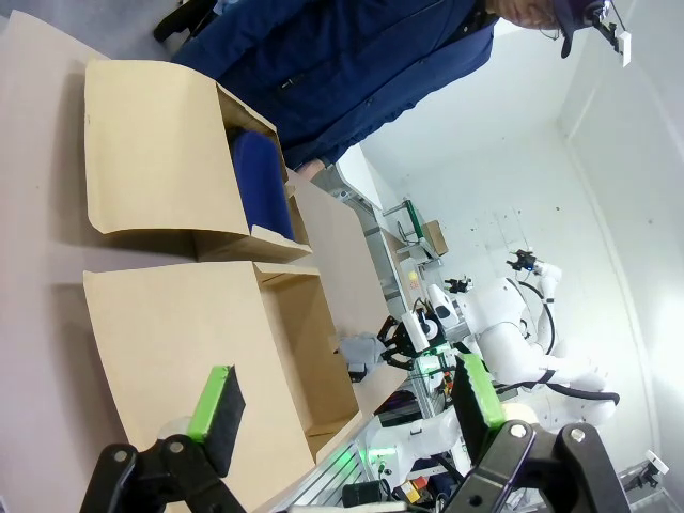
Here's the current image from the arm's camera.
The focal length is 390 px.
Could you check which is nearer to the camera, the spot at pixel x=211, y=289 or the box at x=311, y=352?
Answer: the spot at pixel x=211, y=289
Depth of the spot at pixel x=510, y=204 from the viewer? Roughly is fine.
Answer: 3.4 m
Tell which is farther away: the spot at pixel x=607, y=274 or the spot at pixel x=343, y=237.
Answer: the spot at pixel x=607, y=274
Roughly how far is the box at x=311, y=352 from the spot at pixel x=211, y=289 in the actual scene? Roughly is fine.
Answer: 0.3 m
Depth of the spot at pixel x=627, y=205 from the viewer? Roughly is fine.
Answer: 2.7 m
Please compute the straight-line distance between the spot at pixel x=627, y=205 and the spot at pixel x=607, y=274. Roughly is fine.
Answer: 0.7 m
